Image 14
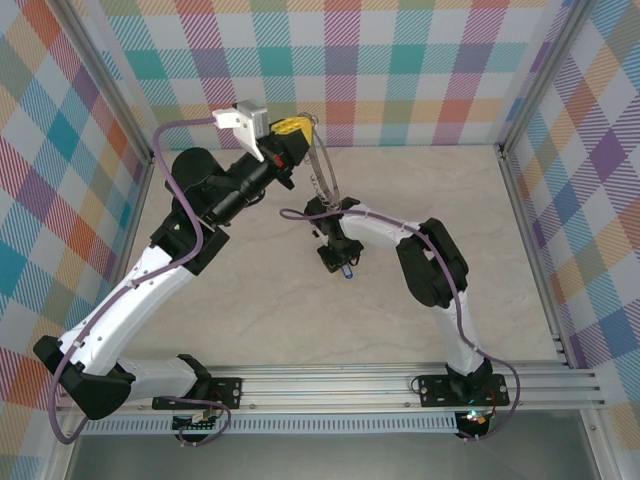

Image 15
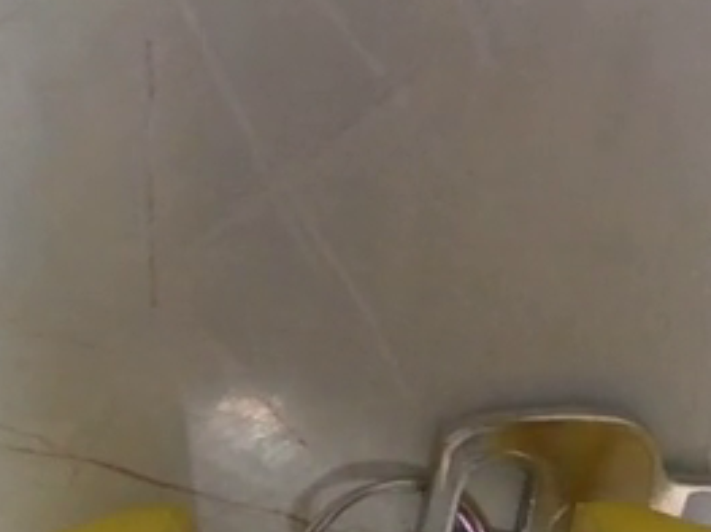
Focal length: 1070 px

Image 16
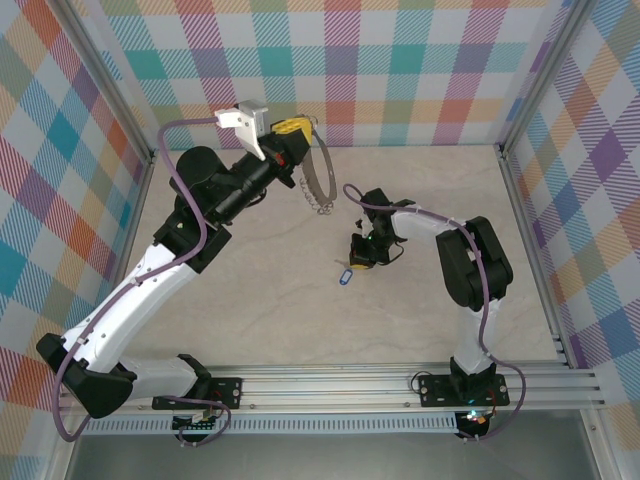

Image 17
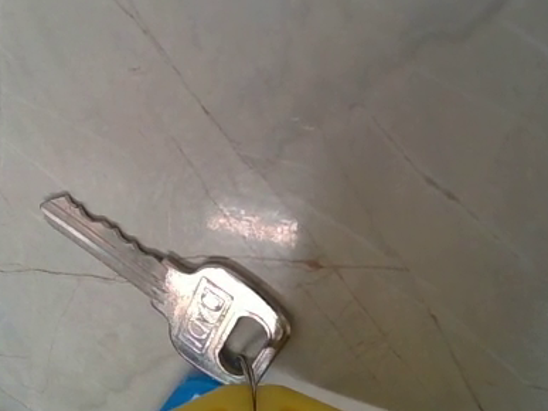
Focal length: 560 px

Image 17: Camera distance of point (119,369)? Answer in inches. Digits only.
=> 4.8
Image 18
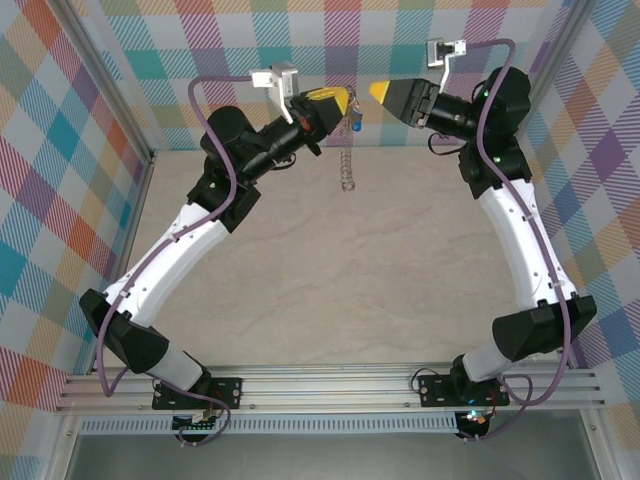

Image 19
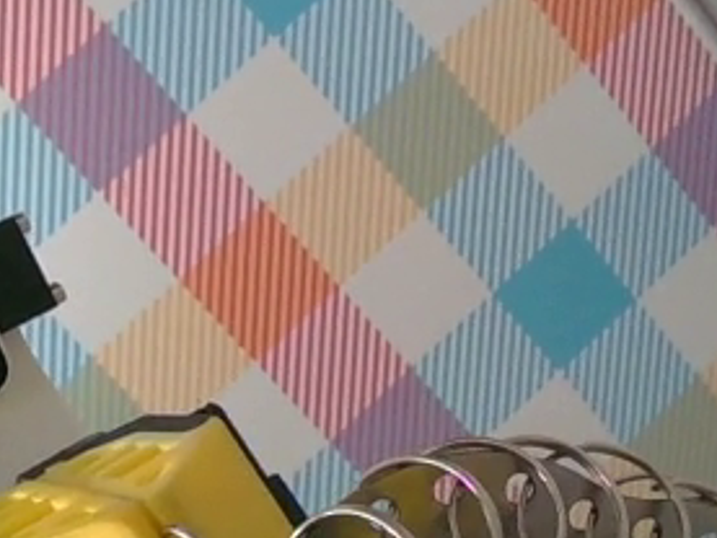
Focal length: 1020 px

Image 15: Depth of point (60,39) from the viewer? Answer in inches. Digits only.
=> 3.0
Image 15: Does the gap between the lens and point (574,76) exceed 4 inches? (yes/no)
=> No.
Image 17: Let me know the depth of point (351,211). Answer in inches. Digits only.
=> 3.1
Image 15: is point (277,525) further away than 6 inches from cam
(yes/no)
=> No.
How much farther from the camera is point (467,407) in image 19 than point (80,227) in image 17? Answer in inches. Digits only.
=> 28.1
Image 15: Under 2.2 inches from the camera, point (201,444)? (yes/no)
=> No.
